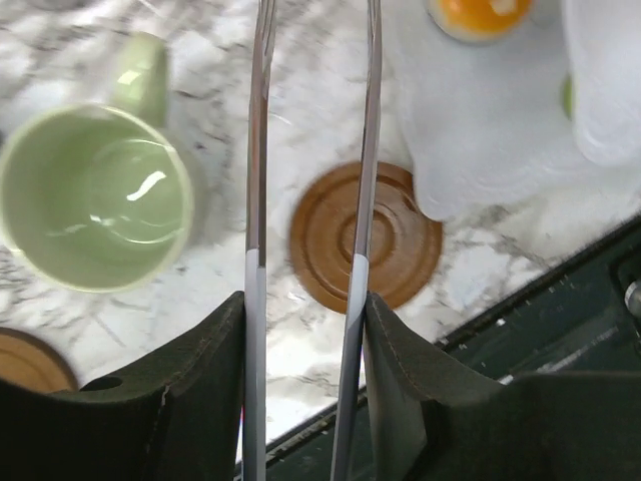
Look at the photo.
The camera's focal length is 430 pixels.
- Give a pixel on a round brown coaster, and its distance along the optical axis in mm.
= (x=408, y=241), 307mm
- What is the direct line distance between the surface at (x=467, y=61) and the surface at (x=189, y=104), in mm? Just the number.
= 188
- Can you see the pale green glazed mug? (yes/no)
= yes
